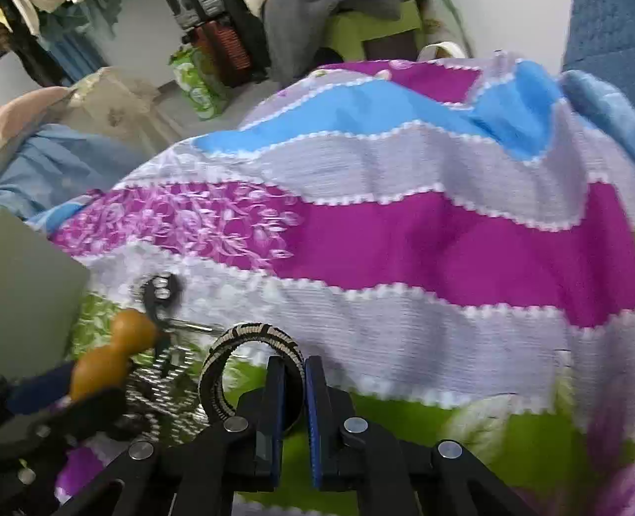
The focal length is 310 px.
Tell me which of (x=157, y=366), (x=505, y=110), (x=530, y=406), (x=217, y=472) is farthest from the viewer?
(x=505, y=110)

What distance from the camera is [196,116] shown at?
137.7 centimetres

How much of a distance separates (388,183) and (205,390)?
0.501 feet

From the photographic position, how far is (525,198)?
6.21 inches

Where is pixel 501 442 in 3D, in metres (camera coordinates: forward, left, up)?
(0.095, -0.081, -0.075)

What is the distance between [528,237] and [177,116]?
70.10 inches

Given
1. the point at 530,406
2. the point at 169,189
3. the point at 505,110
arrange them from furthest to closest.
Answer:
the point at 169,189, the point at 505,110, the point at 530,406

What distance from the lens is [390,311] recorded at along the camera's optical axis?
134mm

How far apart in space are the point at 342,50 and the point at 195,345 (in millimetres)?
555

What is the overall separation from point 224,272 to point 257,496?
0.425ft

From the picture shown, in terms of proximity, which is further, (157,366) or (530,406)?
(157,366)

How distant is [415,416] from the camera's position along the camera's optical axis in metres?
0.116

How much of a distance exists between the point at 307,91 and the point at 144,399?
0.880 ft

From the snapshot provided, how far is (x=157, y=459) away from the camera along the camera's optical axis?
0.189ft

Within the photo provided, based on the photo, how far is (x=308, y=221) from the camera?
0.617 ft

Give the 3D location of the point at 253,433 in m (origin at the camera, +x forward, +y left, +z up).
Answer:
(0.073, 0.017, -0.048)

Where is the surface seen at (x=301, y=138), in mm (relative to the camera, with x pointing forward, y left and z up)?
(220, 11, 91)

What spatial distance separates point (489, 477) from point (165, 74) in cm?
265.4

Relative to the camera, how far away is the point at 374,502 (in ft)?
0.156

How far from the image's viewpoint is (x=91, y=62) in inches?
58.84

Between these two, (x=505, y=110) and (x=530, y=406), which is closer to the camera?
(x=530, y=406)

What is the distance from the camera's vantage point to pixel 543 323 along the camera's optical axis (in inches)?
4.53

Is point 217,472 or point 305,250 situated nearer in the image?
point 217,472
